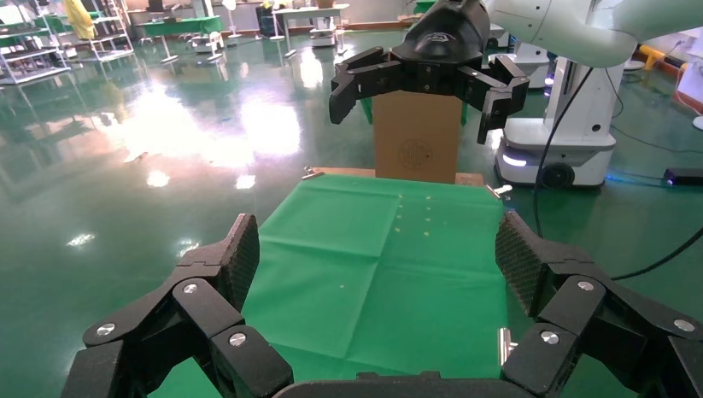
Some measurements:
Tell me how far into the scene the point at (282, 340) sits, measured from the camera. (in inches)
around 24.6 in
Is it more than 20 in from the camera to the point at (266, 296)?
yes
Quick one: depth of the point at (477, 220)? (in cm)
around 90.4 cm
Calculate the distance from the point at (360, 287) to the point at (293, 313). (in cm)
around 13.9 cm
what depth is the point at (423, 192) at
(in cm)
around 101.9 cm
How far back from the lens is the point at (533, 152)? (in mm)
around 2070 mm
